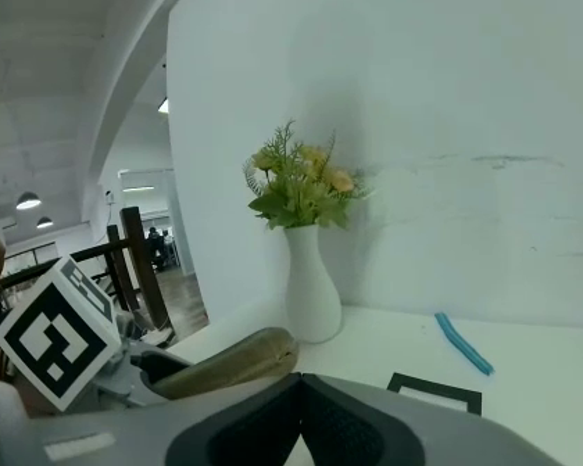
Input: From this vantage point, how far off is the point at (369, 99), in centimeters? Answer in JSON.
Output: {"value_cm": 35.6}
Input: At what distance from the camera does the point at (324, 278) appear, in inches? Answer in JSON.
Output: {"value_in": 12.5}
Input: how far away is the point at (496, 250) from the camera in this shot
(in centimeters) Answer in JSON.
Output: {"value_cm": 25.8}
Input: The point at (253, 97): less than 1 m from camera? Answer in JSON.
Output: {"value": true}
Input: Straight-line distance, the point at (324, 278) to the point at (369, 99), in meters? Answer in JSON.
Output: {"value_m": 0.336}
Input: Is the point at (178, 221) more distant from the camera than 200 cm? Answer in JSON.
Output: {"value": true}
